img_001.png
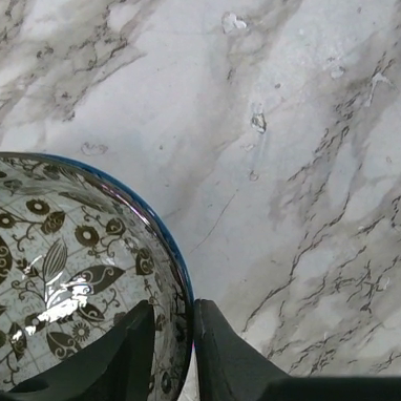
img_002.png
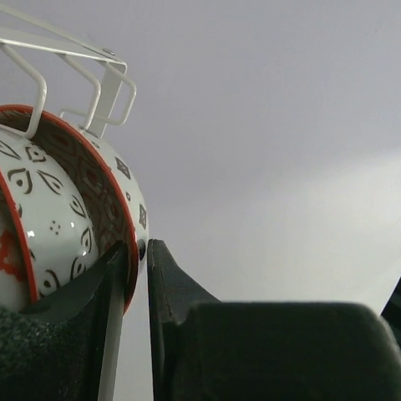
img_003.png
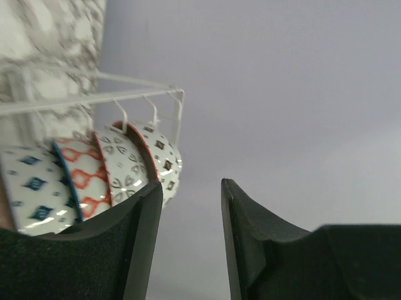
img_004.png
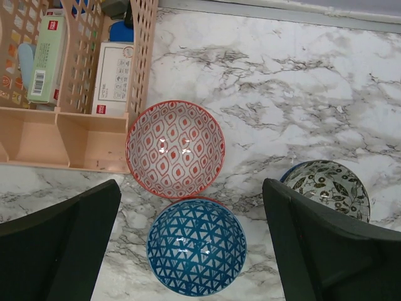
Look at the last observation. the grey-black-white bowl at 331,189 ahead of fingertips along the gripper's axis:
0.097 meters
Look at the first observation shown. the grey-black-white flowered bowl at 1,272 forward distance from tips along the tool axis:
0.030 meters
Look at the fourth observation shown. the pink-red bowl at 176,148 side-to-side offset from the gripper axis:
0.027 meters left
